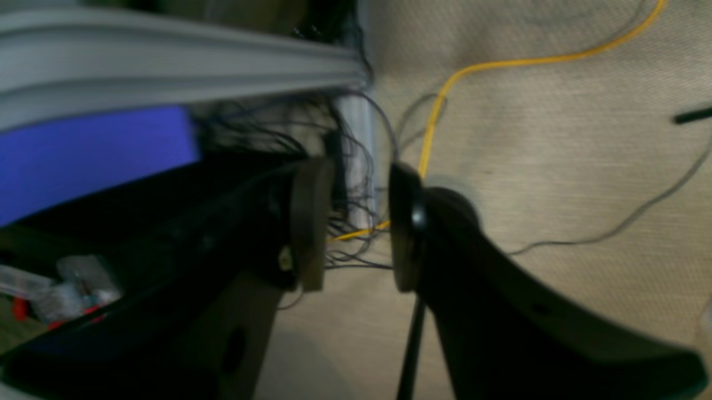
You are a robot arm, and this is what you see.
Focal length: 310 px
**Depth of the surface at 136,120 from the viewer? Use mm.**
192 millimeters

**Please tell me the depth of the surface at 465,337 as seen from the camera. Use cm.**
7 centimeters

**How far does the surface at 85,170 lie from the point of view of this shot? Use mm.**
170 millimeters

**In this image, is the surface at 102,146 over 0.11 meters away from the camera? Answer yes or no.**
yes

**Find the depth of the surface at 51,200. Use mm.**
157 millimeters

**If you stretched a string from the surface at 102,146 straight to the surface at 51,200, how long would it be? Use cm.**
4 centimeters

